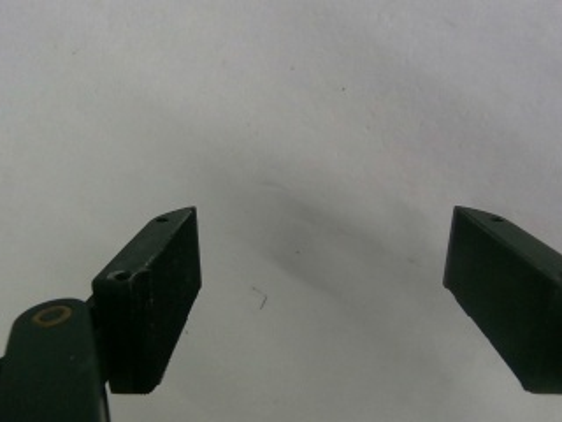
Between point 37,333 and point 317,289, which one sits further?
point 317,289

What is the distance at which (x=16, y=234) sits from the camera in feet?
0.52

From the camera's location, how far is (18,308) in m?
0.16

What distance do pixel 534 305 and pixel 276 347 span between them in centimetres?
9.3

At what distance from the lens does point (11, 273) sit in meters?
0.16

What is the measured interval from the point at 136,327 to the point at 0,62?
0.467 ft

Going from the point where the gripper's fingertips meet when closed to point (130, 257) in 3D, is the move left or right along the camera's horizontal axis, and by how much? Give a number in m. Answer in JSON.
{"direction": "left", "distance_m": 0.040}

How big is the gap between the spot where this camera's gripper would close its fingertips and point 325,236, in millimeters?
20

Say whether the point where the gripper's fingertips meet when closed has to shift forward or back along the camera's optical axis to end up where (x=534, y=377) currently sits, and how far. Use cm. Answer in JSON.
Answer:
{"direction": "back", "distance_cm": 4.5}

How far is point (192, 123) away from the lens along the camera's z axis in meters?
0.14

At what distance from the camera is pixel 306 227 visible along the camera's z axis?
13.3 centimetres

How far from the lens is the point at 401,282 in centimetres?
12.8

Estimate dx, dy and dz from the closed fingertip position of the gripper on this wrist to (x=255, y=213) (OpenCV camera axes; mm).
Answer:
(-20, -5, 24)

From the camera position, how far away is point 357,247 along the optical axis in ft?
0.43

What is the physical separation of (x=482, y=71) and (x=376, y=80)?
0.106 feet

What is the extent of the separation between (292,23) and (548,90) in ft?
0.27

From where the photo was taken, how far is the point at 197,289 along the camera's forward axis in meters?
0.11

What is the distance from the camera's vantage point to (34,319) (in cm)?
6.7

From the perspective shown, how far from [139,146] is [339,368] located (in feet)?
0.36

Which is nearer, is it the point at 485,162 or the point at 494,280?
the point at 494,280

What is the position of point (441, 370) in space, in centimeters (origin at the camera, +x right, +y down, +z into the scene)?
(5.5, 5.4, 12.8)

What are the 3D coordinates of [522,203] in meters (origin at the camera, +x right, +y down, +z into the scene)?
(0.076, -0.003, 0.119)

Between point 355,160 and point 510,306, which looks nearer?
point 510,306

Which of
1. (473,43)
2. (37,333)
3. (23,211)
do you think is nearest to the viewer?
(37,333)

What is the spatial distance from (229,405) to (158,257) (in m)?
0.09

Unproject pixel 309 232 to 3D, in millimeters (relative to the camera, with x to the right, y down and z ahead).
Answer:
(10, 8, 133)

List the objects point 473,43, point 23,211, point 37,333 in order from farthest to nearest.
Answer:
point 23,211 > point 473,43 > point 37,333
